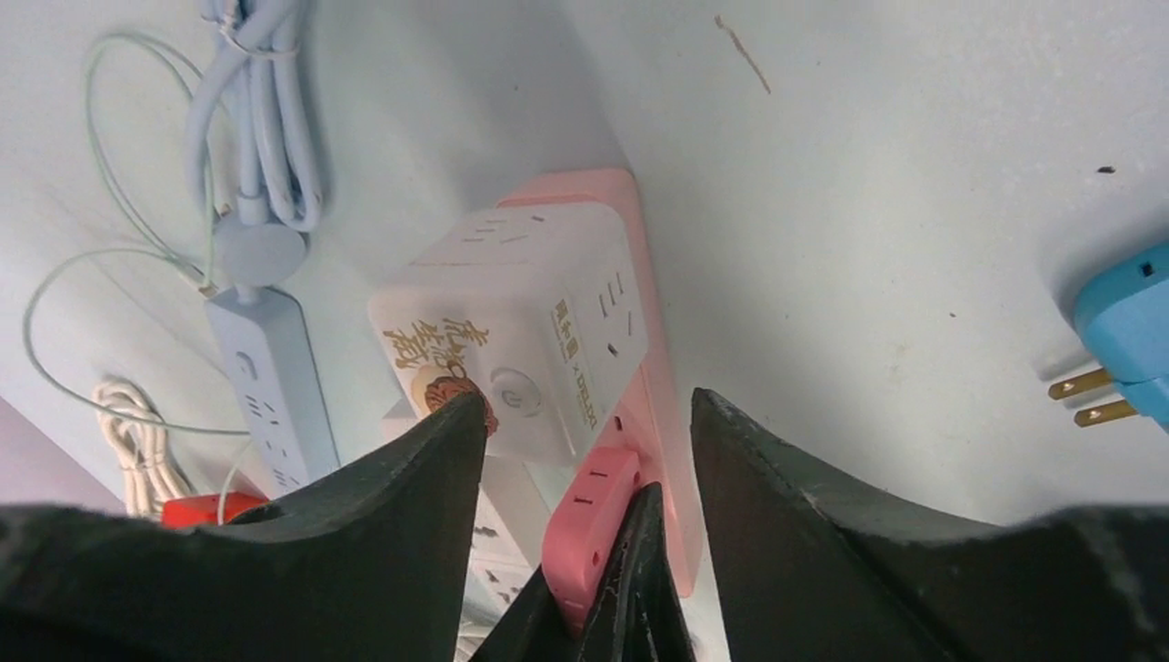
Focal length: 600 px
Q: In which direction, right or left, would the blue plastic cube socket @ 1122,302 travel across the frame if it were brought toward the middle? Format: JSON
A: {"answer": "left"}
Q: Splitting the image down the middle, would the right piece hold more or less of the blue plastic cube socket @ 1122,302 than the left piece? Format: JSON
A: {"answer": "more"}
